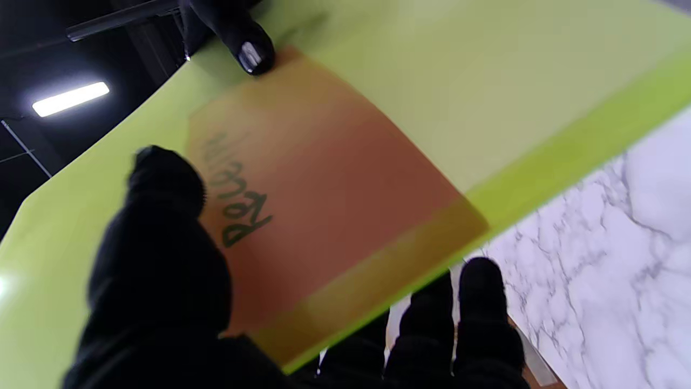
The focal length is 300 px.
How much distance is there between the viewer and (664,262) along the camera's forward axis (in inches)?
7.80

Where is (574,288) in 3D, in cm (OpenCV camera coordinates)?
(23.3, 8.1, 29.0)

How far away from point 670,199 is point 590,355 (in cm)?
19.8

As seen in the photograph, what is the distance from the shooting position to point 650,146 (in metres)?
0.185

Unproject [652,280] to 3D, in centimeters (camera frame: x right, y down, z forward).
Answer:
(22.7, 5.3, 21.0)

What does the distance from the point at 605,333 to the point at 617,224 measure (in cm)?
11.6

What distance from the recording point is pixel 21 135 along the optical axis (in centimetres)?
231.3

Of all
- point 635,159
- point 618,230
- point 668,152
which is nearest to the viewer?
point 668,152

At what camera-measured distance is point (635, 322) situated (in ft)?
0.768

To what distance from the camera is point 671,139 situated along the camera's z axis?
0.172 metres

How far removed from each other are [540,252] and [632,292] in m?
0.097

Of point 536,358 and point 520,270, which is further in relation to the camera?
point 536,358

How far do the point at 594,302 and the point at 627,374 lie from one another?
65 mm

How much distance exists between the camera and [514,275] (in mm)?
387

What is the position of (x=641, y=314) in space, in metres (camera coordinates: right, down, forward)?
(0.237, 0.084, 0.227)

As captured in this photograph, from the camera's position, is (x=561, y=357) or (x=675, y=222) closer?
(x=675, y=222)

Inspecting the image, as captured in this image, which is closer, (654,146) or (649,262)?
(654,146)

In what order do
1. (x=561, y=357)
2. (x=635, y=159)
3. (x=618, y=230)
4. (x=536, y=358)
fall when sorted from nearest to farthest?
(x=635, y=159) < (x=618, y=230) < (x=561, y=357) < (x=536, y=358)

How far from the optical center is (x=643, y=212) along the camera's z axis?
0.202 m

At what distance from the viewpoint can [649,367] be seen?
23.3cm

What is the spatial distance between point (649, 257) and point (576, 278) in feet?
0.268

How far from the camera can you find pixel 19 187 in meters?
2.449

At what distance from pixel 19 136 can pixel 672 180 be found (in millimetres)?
3498
